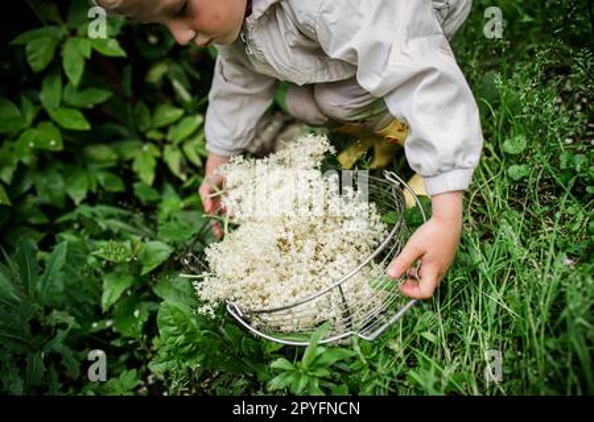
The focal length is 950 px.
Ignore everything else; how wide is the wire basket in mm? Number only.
220
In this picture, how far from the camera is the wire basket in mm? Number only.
1008
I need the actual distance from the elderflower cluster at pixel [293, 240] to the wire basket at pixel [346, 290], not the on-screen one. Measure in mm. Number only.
78
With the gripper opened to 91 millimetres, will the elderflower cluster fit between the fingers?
no
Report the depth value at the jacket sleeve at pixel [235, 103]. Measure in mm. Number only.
1170
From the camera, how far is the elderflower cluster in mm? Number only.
1018
